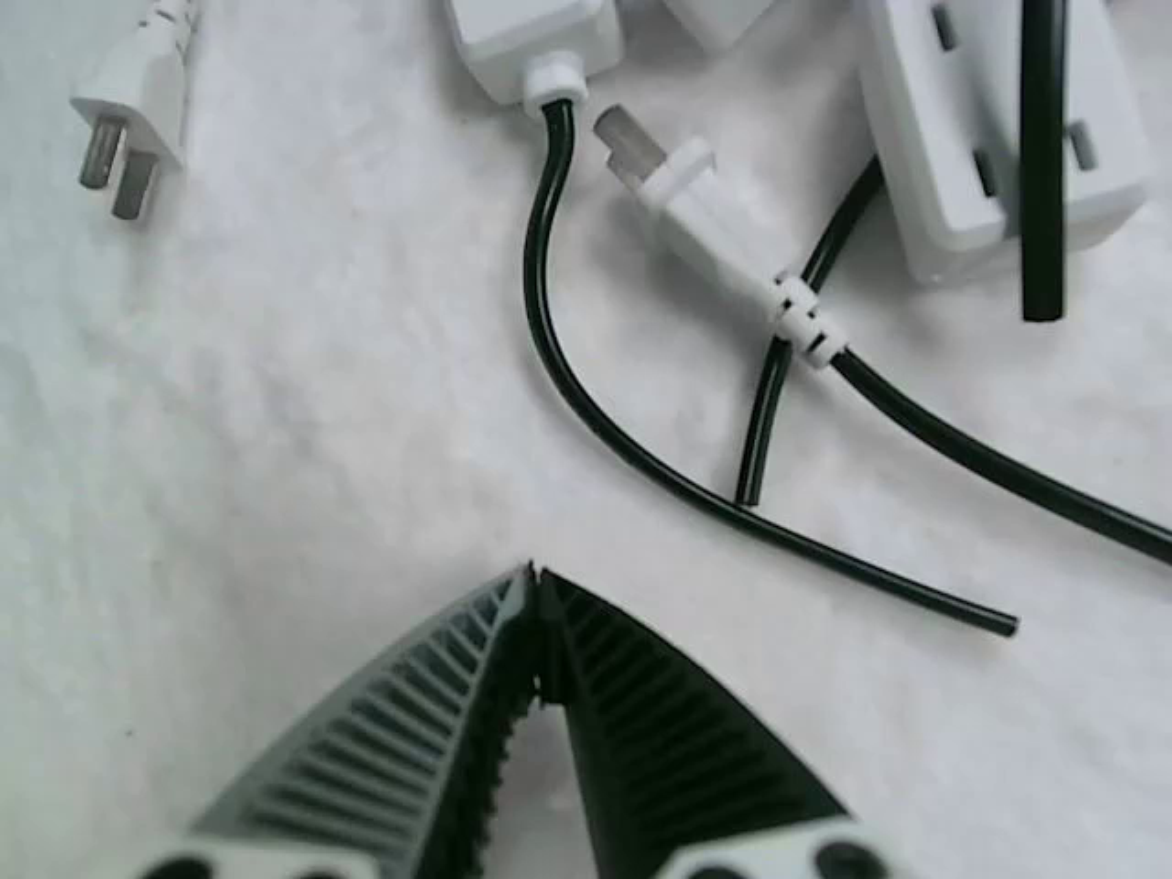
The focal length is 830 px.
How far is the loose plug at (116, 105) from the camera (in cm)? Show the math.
Actual size ≈ 2.0 cm
Opposite edges: (70, 101), (185, 112)
Size in pixels = √((185 − 70)² + (112 − 101)²) = 116 px
Depth = focal length × actual size ÷ size in pixels = 830 × 2.0 ÷ 116 = 14.3 cm
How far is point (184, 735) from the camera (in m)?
0.148
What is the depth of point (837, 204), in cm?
12.5
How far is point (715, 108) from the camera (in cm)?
13.0
